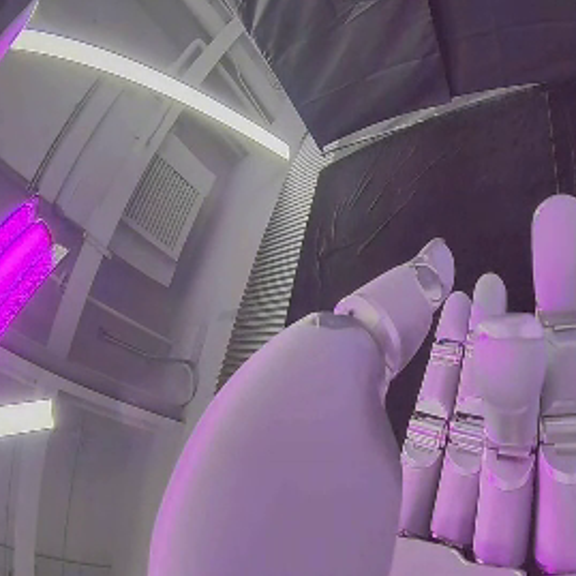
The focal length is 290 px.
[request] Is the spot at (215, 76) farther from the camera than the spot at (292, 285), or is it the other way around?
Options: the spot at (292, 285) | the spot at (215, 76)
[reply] the spot at (215, 76)
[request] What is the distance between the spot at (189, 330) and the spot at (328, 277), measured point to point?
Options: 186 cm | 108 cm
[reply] 108 cm
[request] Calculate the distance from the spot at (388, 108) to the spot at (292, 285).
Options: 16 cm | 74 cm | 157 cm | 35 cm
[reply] 74 cm
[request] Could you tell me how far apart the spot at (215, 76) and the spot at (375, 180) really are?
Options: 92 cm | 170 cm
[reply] 170 cm
